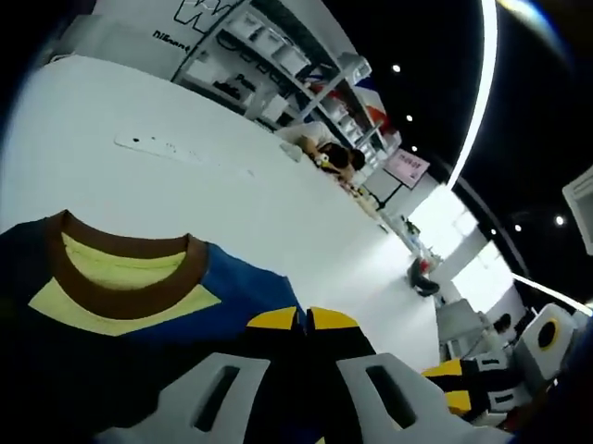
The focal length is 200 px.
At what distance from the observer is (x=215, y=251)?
0.165m

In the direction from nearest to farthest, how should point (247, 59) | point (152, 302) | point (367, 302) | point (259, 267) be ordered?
point (152, 302), point (259, 267), point (367, 302), point (247, 59)

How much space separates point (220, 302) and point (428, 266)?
4.145 feet

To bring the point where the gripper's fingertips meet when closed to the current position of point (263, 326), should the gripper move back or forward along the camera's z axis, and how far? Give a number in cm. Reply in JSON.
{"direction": "back", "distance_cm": 4.1}

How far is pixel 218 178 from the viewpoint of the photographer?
269mm

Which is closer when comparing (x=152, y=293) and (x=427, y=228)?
(x=152, y=293)

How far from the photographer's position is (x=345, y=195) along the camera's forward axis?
1035 millimetres

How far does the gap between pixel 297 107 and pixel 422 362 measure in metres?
3.258

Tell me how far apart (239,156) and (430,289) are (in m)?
0.795

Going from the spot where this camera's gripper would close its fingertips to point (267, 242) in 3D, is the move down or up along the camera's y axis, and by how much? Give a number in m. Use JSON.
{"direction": "up", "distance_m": 0.024}

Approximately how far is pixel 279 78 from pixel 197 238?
2856 millimetres

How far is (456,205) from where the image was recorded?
4271mm

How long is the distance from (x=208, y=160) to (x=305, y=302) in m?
0.261

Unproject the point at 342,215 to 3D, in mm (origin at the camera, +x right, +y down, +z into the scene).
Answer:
(135, -19, 632)

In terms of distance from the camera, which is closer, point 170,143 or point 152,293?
point 152,293

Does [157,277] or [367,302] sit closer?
[157,277]

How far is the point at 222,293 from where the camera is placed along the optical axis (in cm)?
14.0

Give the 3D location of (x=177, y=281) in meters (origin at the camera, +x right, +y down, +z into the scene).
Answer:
(-0.089, 0.043, 0.117)

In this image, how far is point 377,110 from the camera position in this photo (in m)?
3.707

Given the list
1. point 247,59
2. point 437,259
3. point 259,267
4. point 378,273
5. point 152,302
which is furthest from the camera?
point 247,59

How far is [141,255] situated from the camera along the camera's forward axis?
0.352 feet

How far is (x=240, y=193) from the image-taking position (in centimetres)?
28.4

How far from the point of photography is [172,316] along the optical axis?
0.096m

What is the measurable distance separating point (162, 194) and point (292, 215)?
23.1 cm

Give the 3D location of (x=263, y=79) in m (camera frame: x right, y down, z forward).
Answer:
(-0.499, -1.908, 2.090)

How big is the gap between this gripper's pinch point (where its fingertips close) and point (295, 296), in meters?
0.076

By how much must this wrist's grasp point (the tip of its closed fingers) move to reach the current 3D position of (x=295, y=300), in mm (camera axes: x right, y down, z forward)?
(-3, 30, 66)
